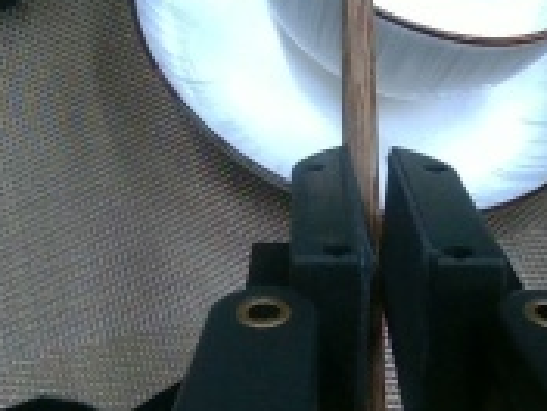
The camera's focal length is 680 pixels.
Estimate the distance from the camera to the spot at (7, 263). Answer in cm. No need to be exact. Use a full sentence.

The spot at (7, 263) is at a depth of 21 centimetres.

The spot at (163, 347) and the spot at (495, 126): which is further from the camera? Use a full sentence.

Depth comparison of the spot at (163, 347) and the spot at (495, 126): the farther is the spot at (495, 126).

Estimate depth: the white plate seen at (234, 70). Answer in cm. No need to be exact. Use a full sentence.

The distance from the camera to the white plate seen at (234, 70) is 24 centimetres.

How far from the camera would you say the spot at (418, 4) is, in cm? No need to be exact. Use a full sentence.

The range from the camera to the spot at (418, 4) is 23 centimetres.

